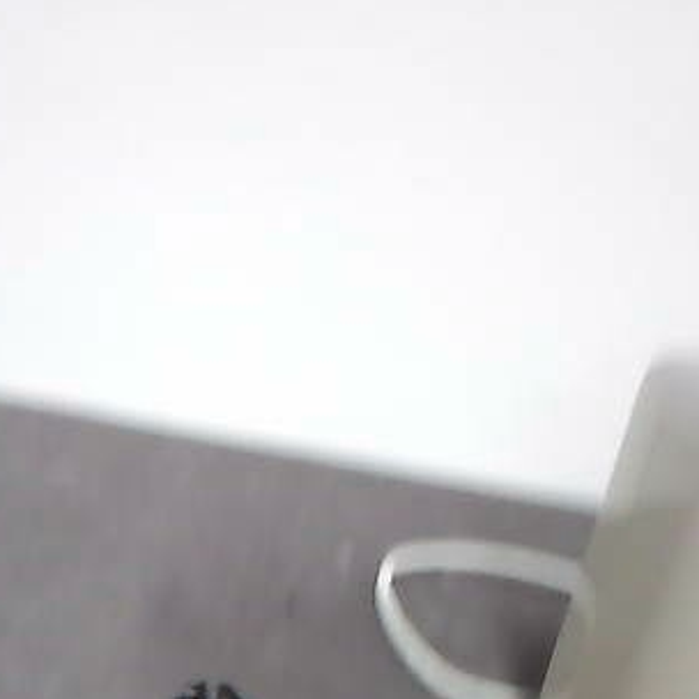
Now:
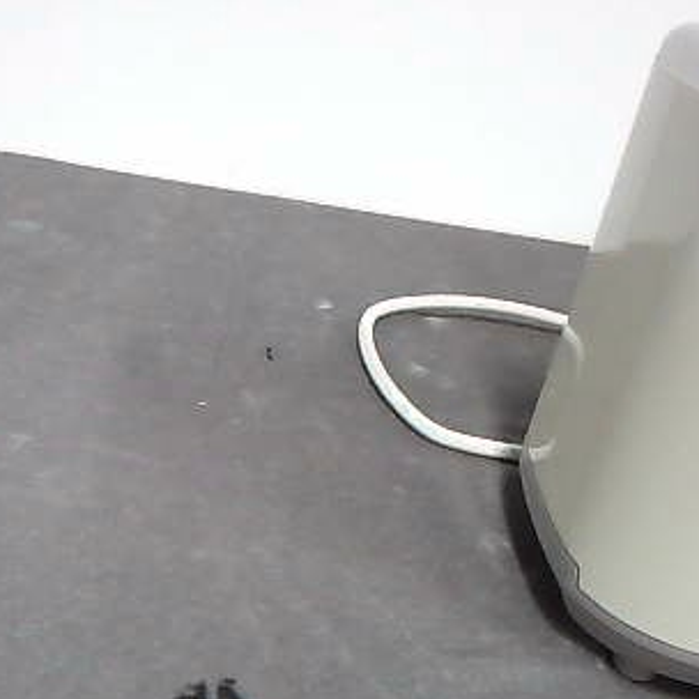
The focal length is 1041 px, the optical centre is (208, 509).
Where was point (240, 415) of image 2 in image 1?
[264, 663]
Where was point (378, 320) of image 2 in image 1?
[395, 578]
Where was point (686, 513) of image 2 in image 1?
out of view
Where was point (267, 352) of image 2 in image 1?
[290, 602]
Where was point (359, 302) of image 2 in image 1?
[377, 554]
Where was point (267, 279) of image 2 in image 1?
[290, 529]
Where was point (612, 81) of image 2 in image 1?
[608, 360]
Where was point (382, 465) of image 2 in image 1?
out of view
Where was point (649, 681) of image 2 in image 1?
out of view
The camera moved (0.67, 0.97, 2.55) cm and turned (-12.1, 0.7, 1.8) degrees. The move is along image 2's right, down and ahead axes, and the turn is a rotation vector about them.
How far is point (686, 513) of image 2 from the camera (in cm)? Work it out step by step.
Same point in image 1: out of view, so can't triangulate
Depth by eye ≈ 30.2 cm
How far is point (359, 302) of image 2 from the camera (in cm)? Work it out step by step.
Same point in image 1: (377, 554)
Lens distortion: small
Corrected for the turn = (377, 554) rotated by (12.1, -0.7, -1.8) degrees = (364, 327)
Parallax in y = 327 - 302 = 25 px
Pixels from centre = 327 - 509 = -182 px
Depth = (focal length · move down - pixels from centre · move ahead) / parallax = (1041 · 0.97 - (-182) · 2.55) / 25 = (1009.77 - (-464.1)) / 25 = 1473.87 / 25 = 59.0 cm
